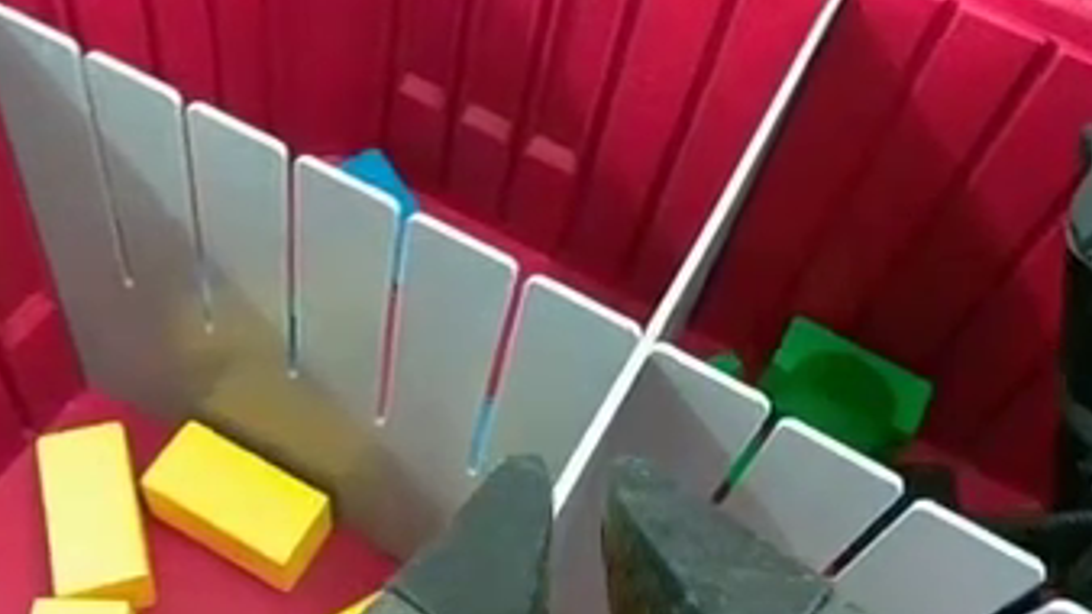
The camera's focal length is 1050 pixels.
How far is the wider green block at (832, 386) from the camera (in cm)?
40.4
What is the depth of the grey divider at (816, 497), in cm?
24.5
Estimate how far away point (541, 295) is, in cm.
23.4
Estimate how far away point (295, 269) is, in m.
0.277
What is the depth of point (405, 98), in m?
0.454
